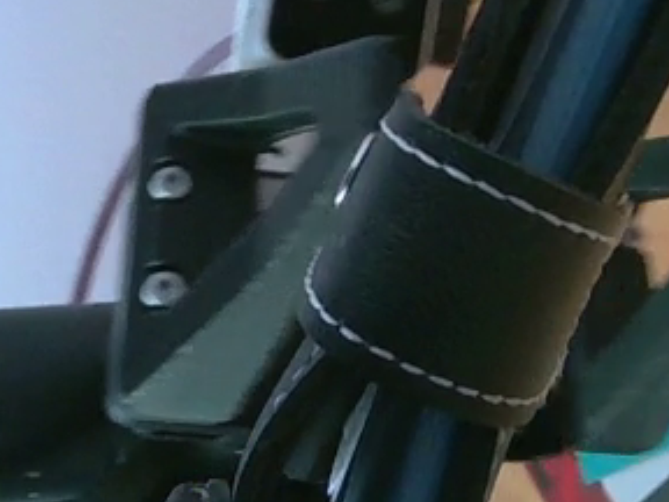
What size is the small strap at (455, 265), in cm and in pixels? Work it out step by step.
True size ≈ 2.4 cm
Opposite edges: (338, 210), (575, 323)
Apparent size = √((575 - 338)² + (323 - 210)²) = 263 px
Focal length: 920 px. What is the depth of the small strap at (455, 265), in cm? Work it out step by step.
Distance = focal length · true size / apparent size = 920 · 2.4 / 263 = 8.4 cm
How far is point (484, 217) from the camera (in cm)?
7.7
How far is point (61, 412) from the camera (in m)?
0.239
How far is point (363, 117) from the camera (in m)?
0.121
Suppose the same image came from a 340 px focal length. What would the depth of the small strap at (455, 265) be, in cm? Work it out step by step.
Distance = focal length · true size / apparent size = 340 · 2.4 / 263 = 3.1 cm
